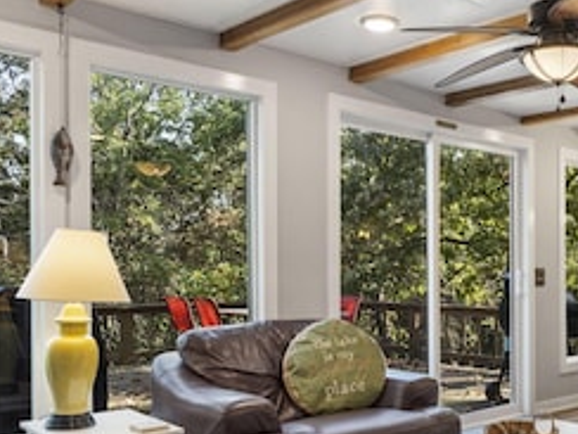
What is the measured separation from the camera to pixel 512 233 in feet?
18.8

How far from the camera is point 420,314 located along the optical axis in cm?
519

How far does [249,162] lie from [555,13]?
2106 mm

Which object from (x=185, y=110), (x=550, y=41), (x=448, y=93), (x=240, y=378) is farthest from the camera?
(x=448, y=93)

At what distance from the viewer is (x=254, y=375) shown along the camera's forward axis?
367cm

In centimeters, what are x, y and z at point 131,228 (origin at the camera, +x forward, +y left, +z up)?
(406, 75, -7)

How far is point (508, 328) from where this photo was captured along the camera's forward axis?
222 inches

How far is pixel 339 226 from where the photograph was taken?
15.3 ft

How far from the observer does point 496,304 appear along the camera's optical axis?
5.69 metres

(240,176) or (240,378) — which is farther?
(240,176)

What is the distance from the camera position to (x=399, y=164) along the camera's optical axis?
16.9 ft

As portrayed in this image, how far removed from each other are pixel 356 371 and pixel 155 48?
1.89 m

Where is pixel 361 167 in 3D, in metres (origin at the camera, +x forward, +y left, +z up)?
(4.91, -0.48, 0.31)

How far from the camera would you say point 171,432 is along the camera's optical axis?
10.1ft

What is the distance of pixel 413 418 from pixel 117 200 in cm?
180

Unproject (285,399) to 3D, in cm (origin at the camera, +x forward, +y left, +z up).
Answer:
(369, 1, -88)

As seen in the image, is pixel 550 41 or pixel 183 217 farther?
pixel 183 217

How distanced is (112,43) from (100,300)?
1424 millimetres

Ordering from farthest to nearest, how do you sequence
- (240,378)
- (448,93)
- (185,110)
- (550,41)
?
(448,93) → (185,110) → (240,378) → (550,41)

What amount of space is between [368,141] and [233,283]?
4.39 ft

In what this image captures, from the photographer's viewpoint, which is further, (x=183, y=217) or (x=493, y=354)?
(x=493, y=354)

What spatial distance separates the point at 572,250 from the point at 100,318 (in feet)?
13.1

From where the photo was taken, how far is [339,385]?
3637 millimetres
